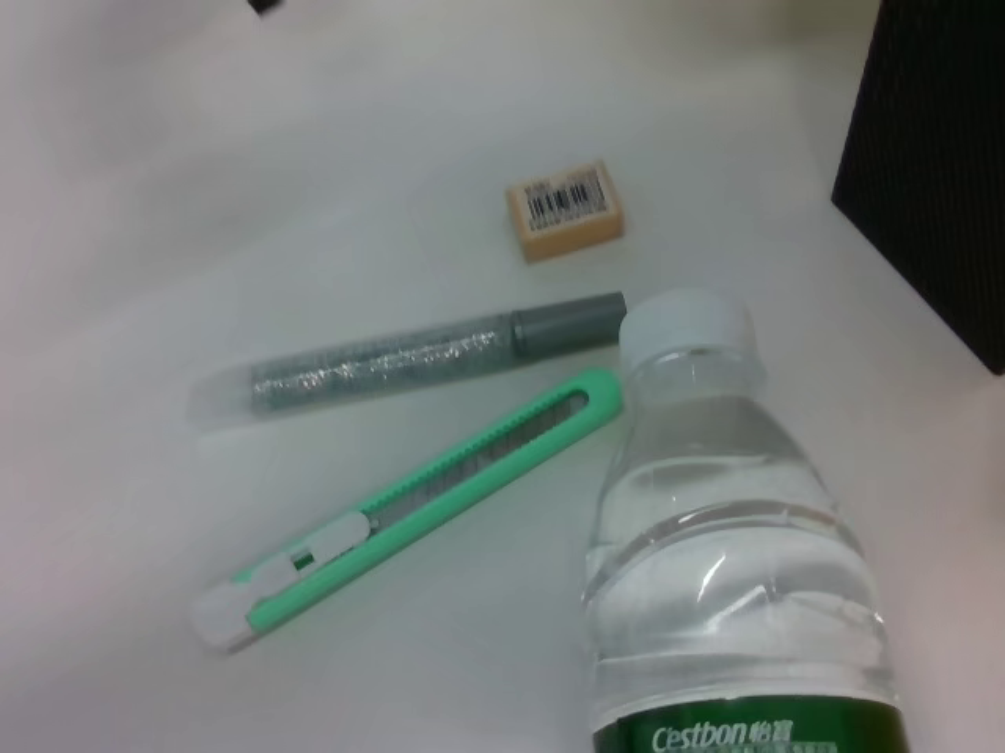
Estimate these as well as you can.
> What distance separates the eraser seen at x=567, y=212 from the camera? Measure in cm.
28.3
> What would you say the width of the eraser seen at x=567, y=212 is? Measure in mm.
31
